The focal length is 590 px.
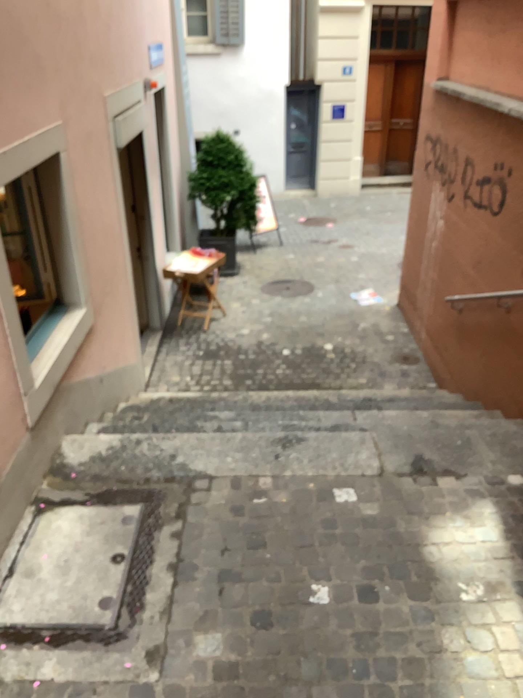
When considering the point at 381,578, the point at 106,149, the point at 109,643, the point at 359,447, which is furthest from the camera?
the point at 106,149

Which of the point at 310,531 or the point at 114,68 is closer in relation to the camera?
the point at 310,531

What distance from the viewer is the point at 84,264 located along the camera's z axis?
4.09m

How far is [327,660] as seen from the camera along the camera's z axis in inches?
81.3

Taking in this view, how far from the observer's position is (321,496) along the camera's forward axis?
113 inches

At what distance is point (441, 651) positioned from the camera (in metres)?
2.09

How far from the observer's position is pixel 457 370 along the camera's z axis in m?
4.66

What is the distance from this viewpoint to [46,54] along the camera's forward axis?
10.1 feet

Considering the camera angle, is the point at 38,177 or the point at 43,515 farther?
the point at 38,177

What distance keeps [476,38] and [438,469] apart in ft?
10.9

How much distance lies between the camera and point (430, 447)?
3234 mm

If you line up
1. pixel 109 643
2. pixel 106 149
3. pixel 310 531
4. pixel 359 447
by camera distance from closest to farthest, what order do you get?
pixel 109 643
pixel 310 531
pixel 359 447
pixel 106 149

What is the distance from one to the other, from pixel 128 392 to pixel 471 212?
9.78 ft

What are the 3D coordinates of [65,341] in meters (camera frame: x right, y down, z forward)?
(-1.12, 0.00, 3.38)

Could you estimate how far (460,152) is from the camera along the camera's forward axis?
178 inches

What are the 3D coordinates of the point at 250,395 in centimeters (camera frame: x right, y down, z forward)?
(-8, 44, 476)

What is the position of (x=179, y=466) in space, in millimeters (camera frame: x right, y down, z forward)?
(-424, 656, 3090)

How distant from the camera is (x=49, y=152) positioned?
3076mm

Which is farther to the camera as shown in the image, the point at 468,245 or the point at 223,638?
the point at 468,245

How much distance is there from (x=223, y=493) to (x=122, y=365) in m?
2.00

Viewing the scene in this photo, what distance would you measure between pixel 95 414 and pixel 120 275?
3.67 ft

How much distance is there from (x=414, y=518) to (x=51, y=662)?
5.28ft

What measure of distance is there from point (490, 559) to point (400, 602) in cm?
48
